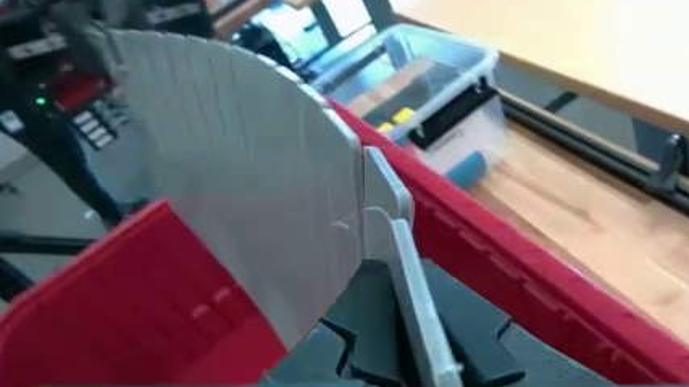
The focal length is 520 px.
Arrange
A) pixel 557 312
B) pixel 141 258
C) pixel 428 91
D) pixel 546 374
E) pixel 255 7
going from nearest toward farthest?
pixel 546 374, pixel 557 312, pixel 141 258, pixel 428 91, pixel 255 7

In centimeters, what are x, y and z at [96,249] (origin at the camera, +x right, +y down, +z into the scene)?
(-27.8, 6.2, 59.0)

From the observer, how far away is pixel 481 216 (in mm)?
342

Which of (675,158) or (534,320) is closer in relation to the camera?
(534,320)

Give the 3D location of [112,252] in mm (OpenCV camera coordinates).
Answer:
(-259, 66, 588)

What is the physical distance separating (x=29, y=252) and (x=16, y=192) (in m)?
4.234

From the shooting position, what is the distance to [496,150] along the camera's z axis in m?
0.668

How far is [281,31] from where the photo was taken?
3.544 m

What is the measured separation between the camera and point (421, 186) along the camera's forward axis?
15.37 inches

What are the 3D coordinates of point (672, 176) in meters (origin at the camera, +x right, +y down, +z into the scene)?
(0.326, -0.017, 0.509)

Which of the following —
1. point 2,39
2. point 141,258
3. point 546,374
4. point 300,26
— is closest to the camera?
point 546,374

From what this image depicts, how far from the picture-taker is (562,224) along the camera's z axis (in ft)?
1.847

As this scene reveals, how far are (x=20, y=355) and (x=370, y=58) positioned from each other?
0.586 m

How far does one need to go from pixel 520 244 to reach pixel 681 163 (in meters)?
0.319

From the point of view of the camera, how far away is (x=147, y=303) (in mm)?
619

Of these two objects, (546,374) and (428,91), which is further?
(428,91)

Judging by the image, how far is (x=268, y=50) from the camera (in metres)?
2.877

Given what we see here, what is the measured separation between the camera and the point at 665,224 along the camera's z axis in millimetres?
502

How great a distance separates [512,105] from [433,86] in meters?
0.133

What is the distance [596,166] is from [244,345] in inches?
18.50

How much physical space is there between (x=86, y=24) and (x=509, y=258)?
38.9 centimetres

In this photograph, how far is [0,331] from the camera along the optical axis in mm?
556

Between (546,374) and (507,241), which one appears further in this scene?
(507,241)
